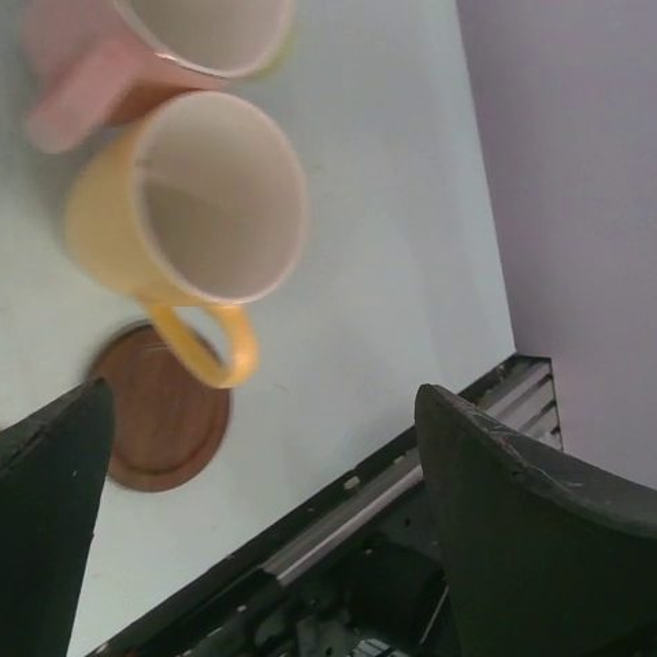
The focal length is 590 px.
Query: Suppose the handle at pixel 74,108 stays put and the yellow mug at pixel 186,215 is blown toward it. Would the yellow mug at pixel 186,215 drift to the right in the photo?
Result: no
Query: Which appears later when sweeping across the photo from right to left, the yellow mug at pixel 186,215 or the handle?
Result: the handle
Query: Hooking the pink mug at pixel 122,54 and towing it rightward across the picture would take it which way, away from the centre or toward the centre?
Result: toward the centre
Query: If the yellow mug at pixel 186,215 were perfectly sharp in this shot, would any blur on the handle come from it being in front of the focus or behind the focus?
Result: in front of the focus
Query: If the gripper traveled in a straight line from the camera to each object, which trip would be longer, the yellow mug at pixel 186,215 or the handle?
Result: the yellow mug
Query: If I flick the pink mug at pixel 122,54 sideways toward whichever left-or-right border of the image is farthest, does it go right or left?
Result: right
